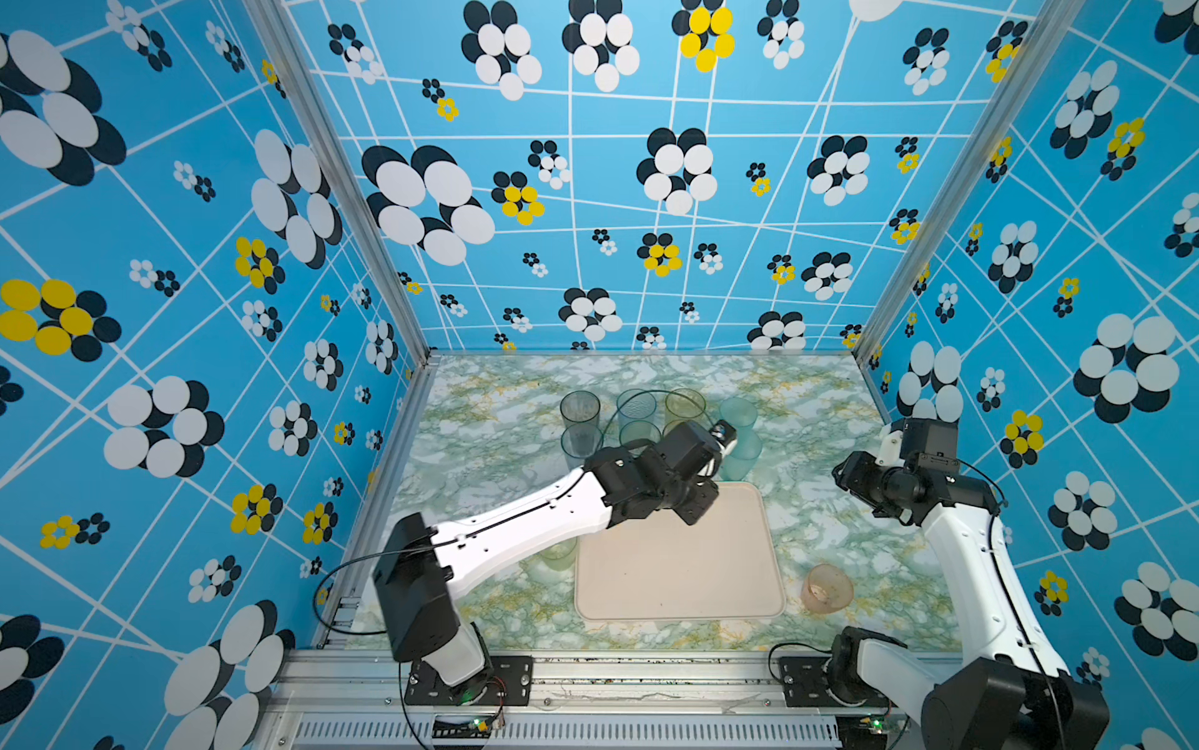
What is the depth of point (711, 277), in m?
1.100
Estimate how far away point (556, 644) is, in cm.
79.2
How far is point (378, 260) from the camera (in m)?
1.015
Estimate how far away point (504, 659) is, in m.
0.770
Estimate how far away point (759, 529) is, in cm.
91.5
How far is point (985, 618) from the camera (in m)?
0.430
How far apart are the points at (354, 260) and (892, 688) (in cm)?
116.2
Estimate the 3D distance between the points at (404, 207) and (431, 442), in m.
0.511
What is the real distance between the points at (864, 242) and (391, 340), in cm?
112.4
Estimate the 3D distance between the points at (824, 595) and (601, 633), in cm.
41.1
